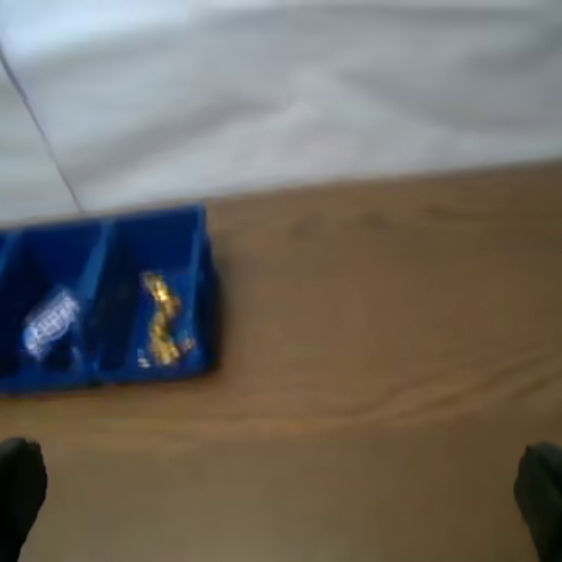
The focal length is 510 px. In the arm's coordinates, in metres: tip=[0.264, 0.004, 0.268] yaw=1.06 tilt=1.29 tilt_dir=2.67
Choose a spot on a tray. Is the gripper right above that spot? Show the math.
Tray: at (22, 380)
Spot straight below the gripper: below the picture
Error right in the picture ~ -0.263 m
Error up in the picture ~ 0.201 m
Picture right, in the arm's axes = (cos(yaw), sin(yaw)) = (cos(1.06), sin(1.06)) = (0.489, 0.872)
Picture up, in the arm's axes = (-sin(yaw), cos(yaw)) = (-0.872, 0.489)
Move = error right * picture right + error up * picture up = -0.263 * (0.489, 0.872) + 0.201 * (-0.872, 0.489) = (-0.304, -0.131) m
Target = tip + move = (0.264, 0.004) + (-0.304, -0.131) = (-0.040, -0.127) m
Distance to move = sqrt((-0.304)**2 + (-0.131)**2) = 0.331 m
Lined up (within 0.02 m)? 0.331 >= 0.02, so no
